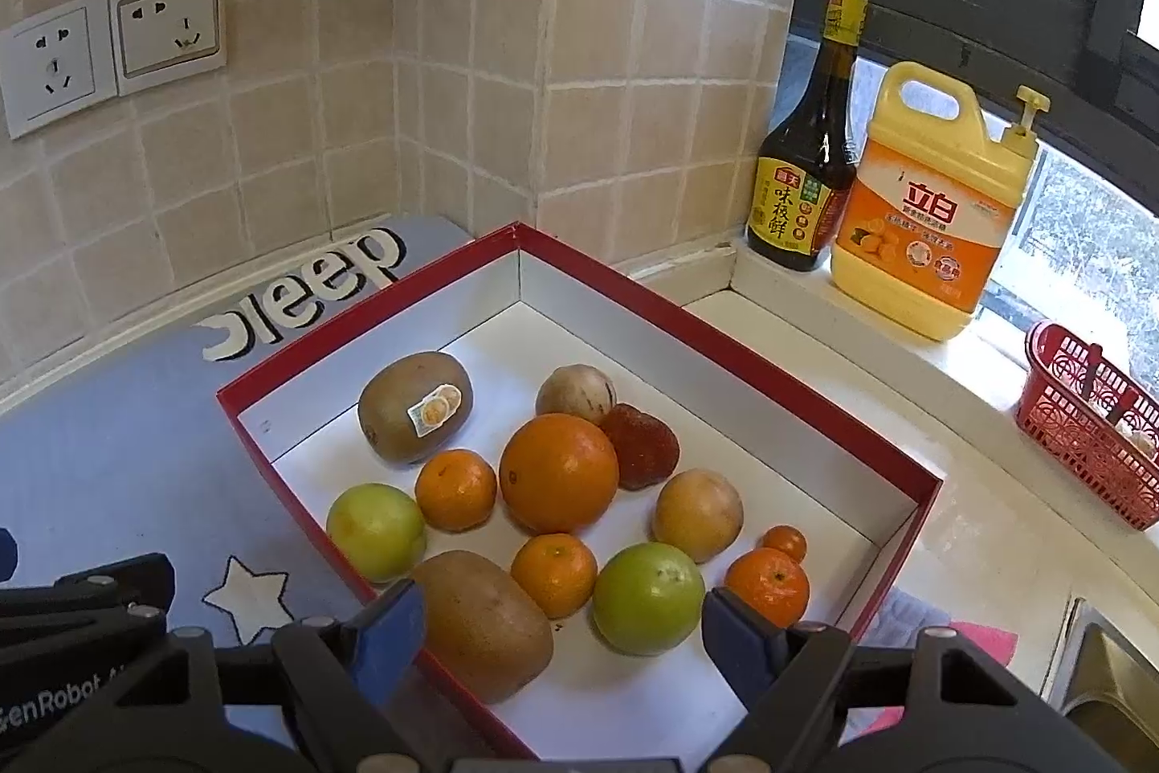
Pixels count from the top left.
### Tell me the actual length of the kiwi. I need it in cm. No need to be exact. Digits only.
7

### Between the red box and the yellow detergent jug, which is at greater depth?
yellow detergent jug

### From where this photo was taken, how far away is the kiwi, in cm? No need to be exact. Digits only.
22

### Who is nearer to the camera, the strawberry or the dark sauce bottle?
strawberry

